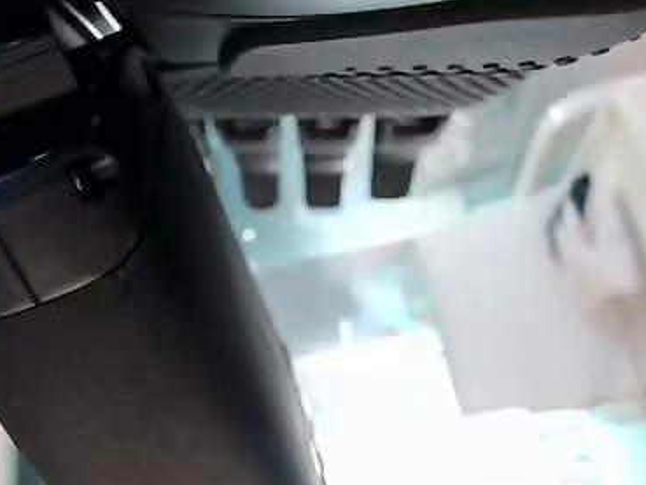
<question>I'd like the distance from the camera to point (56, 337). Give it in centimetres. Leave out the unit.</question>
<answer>5.9</answer>
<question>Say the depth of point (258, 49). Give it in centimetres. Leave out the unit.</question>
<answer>6.4</answer>
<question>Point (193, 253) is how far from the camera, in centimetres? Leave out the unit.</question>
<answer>6.6</answer>
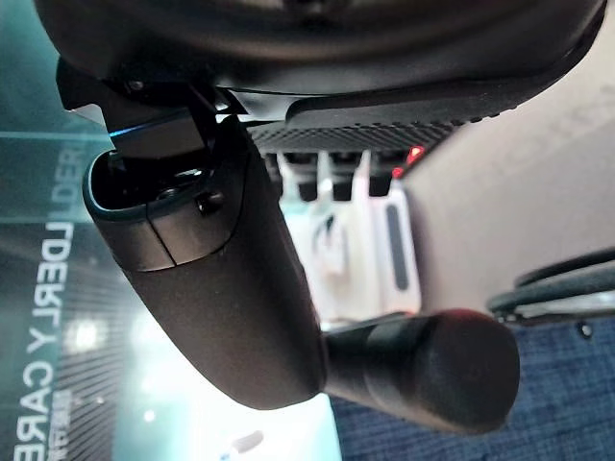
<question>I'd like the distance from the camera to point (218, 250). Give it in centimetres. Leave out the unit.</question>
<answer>6.2</answer>
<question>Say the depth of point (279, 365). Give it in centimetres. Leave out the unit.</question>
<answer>8.0</answer>
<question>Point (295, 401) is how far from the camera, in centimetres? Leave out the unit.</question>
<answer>8.7</answer>
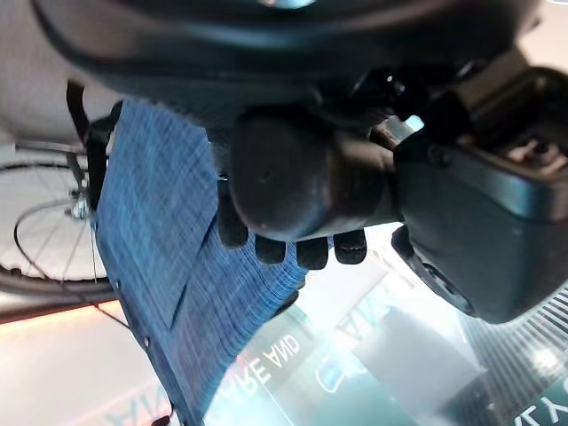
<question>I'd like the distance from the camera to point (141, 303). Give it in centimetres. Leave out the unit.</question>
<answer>42.9</answer>
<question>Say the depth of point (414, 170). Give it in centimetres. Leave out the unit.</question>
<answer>7.0</answer>
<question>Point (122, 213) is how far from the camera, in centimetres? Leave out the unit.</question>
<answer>44.8</answer>
